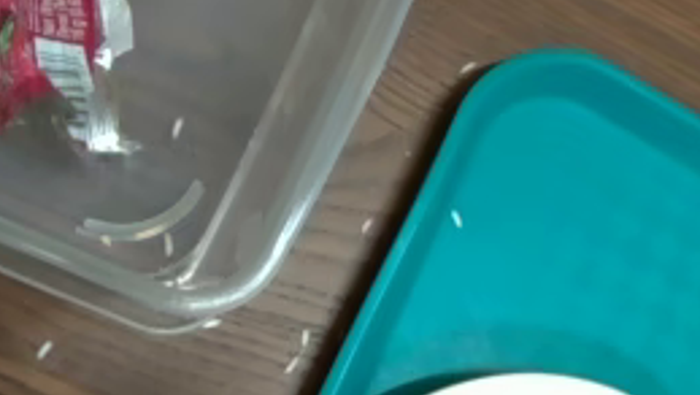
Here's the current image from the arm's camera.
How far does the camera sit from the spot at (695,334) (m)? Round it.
0.33 m or so.
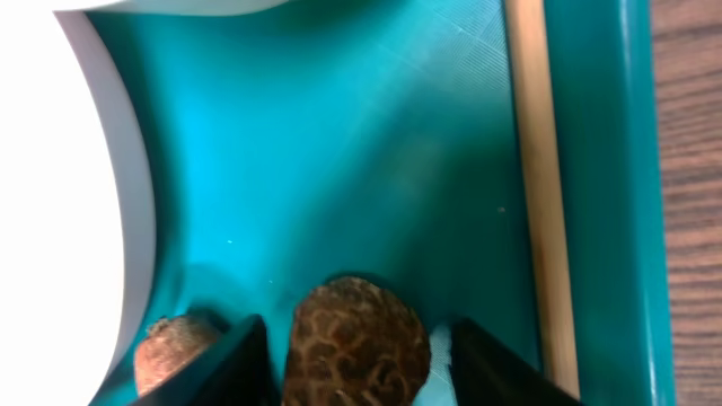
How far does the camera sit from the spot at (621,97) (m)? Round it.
0.07 m or so.
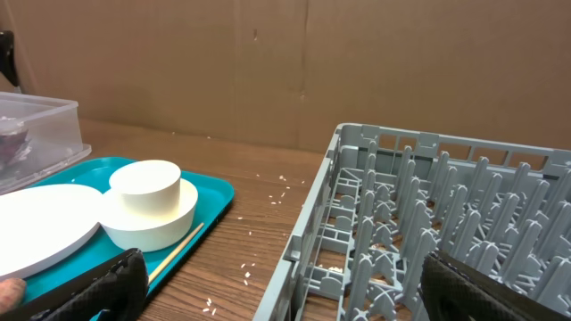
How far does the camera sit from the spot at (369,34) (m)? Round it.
0.52 m or so.
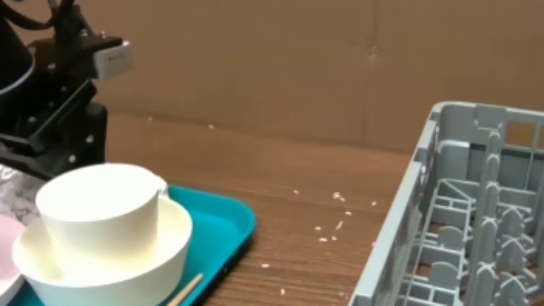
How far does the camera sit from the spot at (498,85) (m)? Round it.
0.54 m or so.
